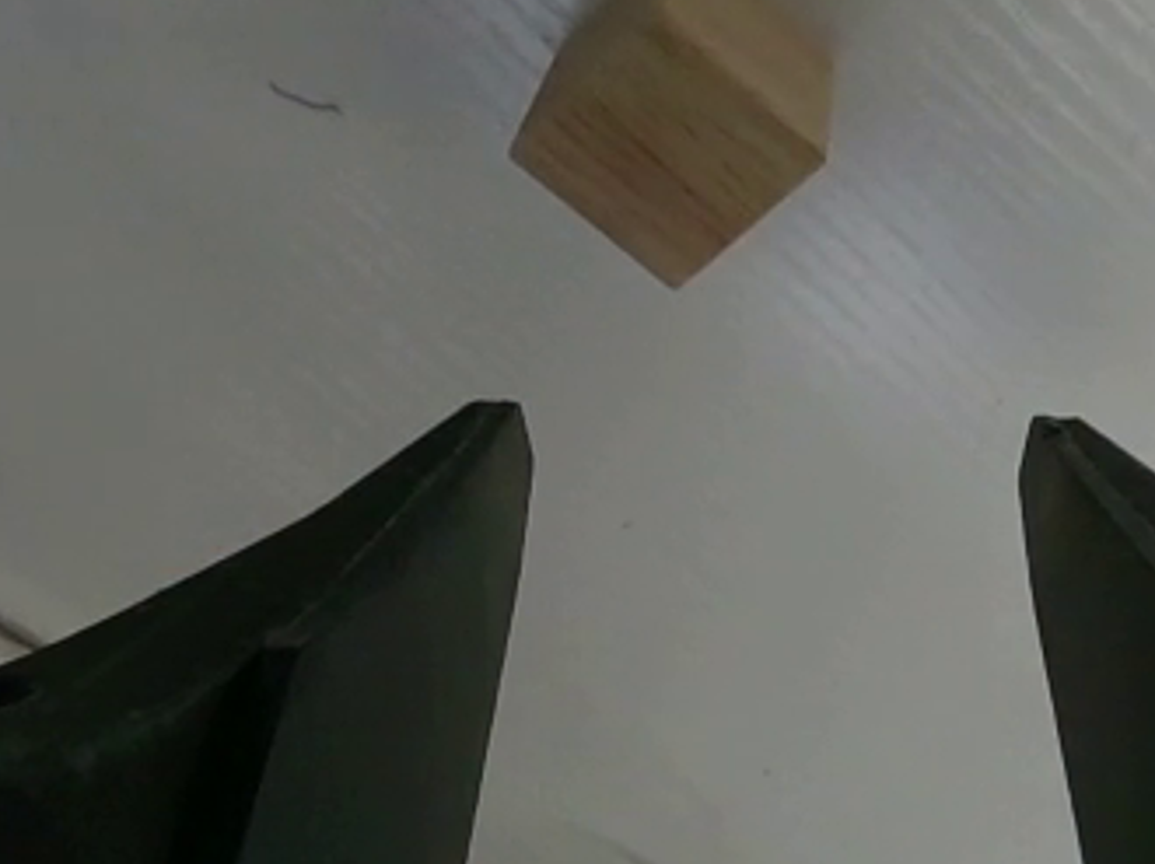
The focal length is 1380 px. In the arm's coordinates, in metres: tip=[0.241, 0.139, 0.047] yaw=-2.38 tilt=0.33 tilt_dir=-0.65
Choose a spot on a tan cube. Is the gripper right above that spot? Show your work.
Tan cube: pixel (680, 110)
Spot straight below the gripper: (790, 168)
Error right in the image ≈ -0.013 m
Error up in the image ≈ 0.023 m
Image right, in the arm's axes = (cos(yaw), sin(yaw)) = (cos(-2.38), sin(-2.38)) = (-0.724, -0.690)
Image up, in the arm's axes = (-sin(yaw), cos(yaw)) = (0.690, -0.724)
Move = error right · image right + error up · image up = -0.013 · (-0.724, -0.690) + 0.023 · (0.690, -0.724) = (0.025, -0.008) m
New position = tip + move = (0.241, 0.139) + (0.025, -0.008) = (0.266, 0.131) m
Length of the move = √(0.025² + (-0.008)²) = 0.026 m
Lined up (within 0.02 m)? 0.026 ≥ 0.02, so no
